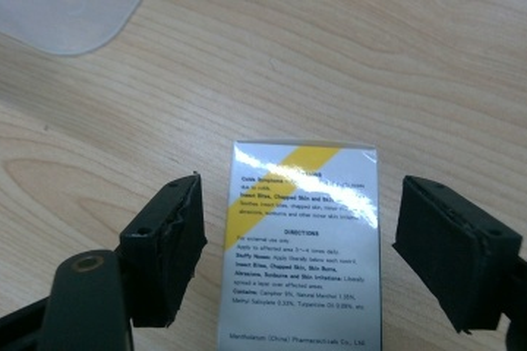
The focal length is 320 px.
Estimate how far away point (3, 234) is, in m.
0.135
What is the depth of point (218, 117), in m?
0.149
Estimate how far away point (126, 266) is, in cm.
6.7
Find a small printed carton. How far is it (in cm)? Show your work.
Location: (305, 249)
Opposite edges: (224, 244), (379, 244)
Span in the image = 379 - 224 = 155 px
Actual span ≈ 4.4 cm
Distance = focal length * actual span / span in the image = 320 * 4.4 / 155 = 9.1 cm
